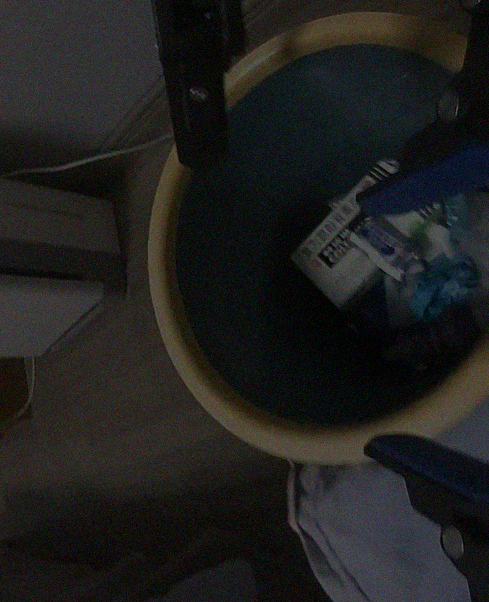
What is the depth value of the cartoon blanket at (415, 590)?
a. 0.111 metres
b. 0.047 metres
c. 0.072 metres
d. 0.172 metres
d. 0.172 metres

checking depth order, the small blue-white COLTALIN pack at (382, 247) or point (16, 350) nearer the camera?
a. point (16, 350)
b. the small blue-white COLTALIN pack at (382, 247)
b. the small blue-white COLTALIN pack at (382, 247)

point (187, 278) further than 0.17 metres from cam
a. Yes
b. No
a. Yes

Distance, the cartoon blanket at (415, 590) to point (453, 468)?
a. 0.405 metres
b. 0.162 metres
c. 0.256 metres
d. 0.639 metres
b. 0.162 metres

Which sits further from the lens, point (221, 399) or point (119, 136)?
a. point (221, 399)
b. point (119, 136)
b. point (119, 136)

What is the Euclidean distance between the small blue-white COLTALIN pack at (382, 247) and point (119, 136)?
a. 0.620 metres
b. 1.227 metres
a. 0.620 metres

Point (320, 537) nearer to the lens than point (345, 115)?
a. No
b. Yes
b. Yes

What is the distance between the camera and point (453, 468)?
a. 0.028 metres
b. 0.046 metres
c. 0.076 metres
c. 0.076 metres

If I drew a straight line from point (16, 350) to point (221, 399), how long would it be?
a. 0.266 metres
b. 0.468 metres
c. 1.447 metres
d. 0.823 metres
d. 0.823 metres

